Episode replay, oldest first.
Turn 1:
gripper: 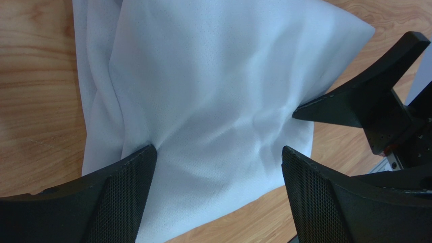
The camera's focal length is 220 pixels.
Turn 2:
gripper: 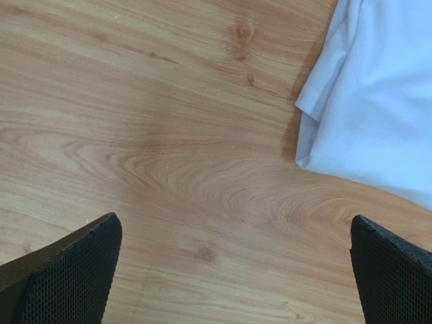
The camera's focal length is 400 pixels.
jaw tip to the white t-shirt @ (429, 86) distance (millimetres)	241
